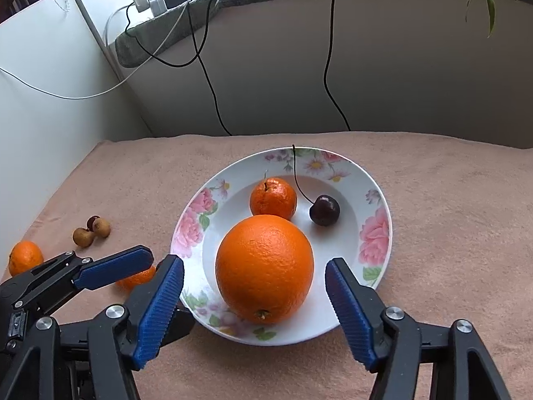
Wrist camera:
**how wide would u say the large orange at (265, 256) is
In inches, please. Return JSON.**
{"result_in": 2.3}

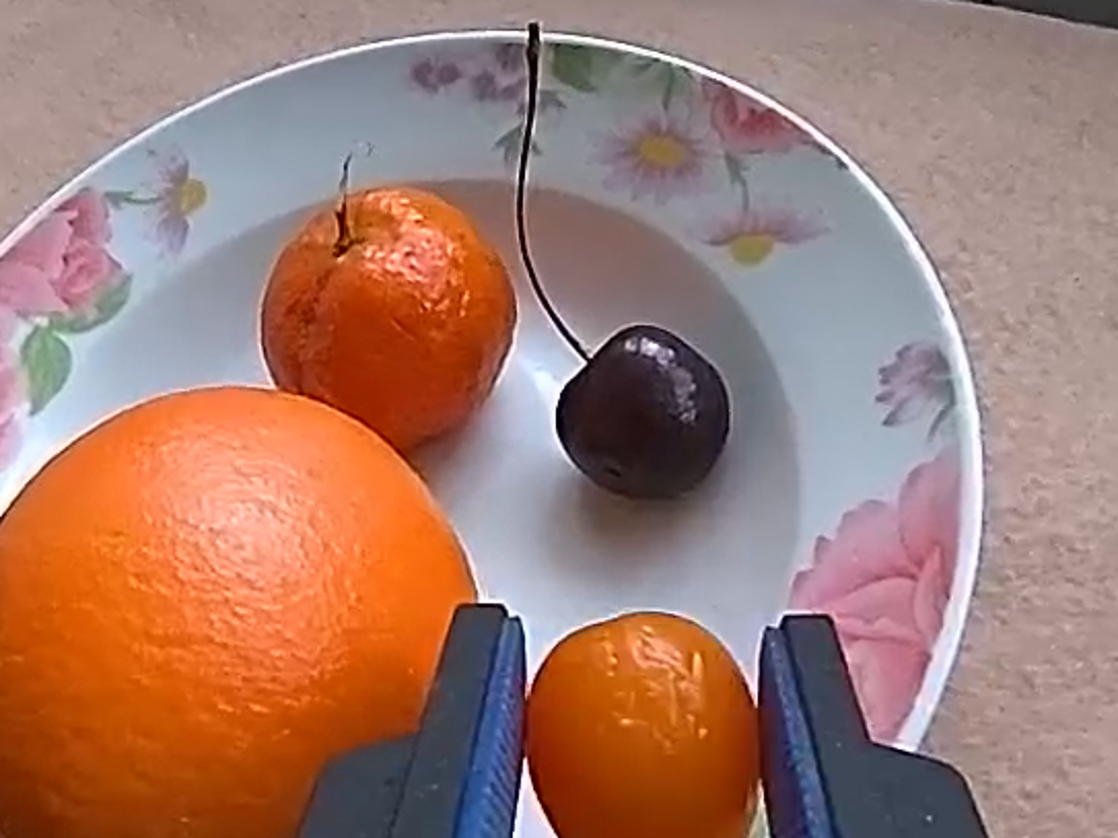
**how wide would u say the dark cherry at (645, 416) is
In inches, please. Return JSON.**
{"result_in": 0.9}

